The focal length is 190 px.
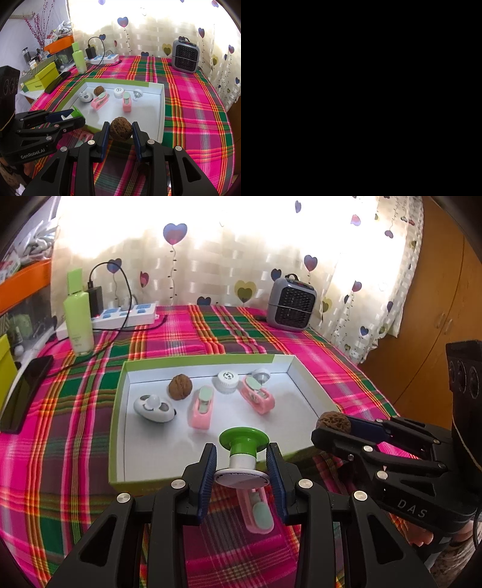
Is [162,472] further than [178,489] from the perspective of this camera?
Yes

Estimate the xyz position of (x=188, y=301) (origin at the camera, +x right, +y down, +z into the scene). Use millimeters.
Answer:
(-148, -279, 454)

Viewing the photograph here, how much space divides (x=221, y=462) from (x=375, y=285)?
95.0 cm

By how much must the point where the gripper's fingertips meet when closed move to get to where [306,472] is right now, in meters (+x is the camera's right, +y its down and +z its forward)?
(0.069, 0.040, 0.044)

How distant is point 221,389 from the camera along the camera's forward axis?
0.22 m

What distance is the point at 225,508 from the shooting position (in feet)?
0.45

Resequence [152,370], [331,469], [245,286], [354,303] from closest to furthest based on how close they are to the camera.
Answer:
[331,469] < [152,370] < [245,286] < [354,303]

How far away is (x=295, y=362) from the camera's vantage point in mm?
267

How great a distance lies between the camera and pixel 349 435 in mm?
116

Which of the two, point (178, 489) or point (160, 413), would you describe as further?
point (160, 413)

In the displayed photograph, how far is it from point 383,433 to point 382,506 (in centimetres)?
8.2

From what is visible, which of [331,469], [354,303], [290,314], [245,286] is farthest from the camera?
[354,303]

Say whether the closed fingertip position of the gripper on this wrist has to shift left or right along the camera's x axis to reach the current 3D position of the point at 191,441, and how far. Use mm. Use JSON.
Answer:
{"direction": "left", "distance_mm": 48}

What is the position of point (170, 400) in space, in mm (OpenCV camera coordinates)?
(-81, -1, 204)

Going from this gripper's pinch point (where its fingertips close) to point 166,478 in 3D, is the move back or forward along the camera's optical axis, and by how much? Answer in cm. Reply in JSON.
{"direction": "back", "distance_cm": 1.8}

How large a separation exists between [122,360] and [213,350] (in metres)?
0.15

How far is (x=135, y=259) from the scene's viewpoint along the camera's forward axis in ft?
1.06

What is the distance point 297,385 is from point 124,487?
25.2cm

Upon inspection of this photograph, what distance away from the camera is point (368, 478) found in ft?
0.26

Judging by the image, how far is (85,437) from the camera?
14.4cm

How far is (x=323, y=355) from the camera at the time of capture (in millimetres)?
390

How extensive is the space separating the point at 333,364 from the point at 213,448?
353mm

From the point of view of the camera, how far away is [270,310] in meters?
0.40

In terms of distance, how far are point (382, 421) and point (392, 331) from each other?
971mm

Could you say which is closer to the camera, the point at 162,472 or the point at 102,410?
the point at 162,472

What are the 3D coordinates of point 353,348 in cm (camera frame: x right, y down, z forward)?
(58.8, -27.6, 81.3)

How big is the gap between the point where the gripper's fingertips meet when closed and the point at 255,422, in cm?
8.1
